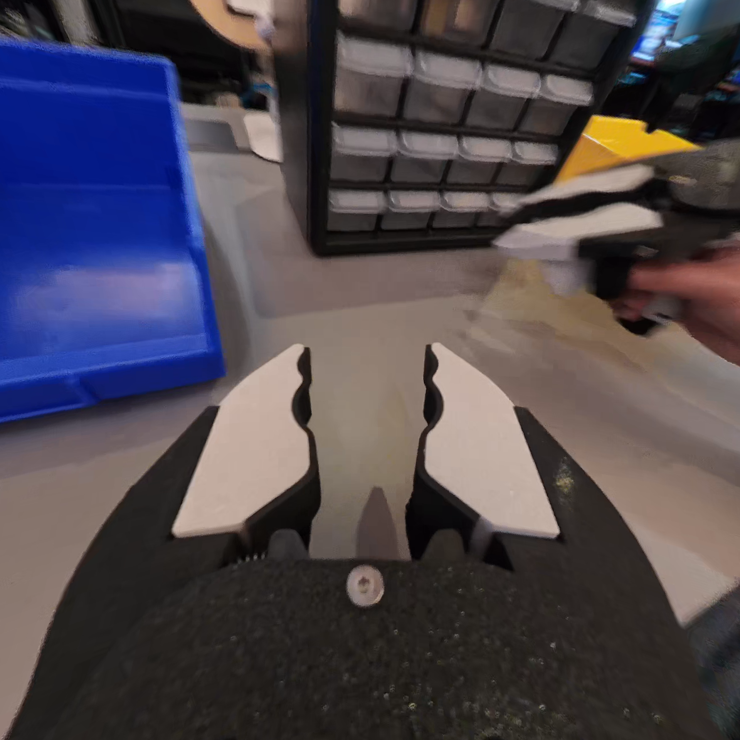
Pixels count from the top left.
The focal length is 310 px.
Between pixel (x=392, y=371) and pixel (x=412, y=214), what's closest to the camera? pixel (x=392, y=371)
how far away is pixel (x=322, y=411) from the camera in this shot
[mm] 209 millimetres
camera to pixel (x=524, y=211) distance pls
[mm] 244 millimetres
